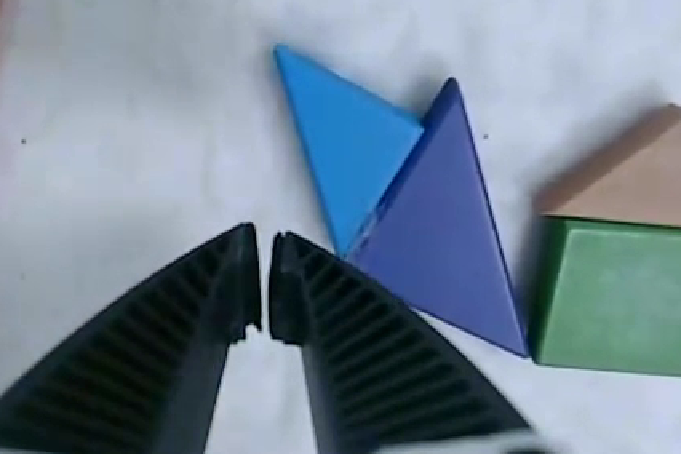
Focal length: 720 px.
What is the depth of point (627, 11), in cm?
14.2
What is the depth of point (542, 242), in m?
0.157
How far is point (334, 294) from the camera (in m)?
0.110
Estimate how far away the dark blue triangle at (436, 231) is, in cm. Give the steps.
Real size ≈ 3.0 cm
Opposite edges: (351, 254), (492, 217)
Size in the image = √((492 − 351)² + (254 − 217)²) = 146 px
Depth = focal length × real size / size in the image = 720 × 3.0 / 146 = 14.8 cm
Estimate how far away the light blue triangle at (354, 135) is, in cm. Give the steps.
Real size ≈ 2.2 cm
Opposite edges: (305, 151), (414, 118)
Size in the image = √((414 − 305)² + (151 − 118)²) = 114 px
Depth = focal length × real size / size in the image = 720 × 2.2 / 114 = 13.9 cm
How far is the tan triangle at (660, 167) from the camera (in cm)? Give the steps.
Real size ≈ 2.4 cm
Opposite edges: (656, 224), (666, 108)
Size in the image = √((666 − 656)² + (224 − 108)²) = 116 px
Depth = focal length × real size / size in the image = 720 × 2.4 / 116 = 14.9 cm
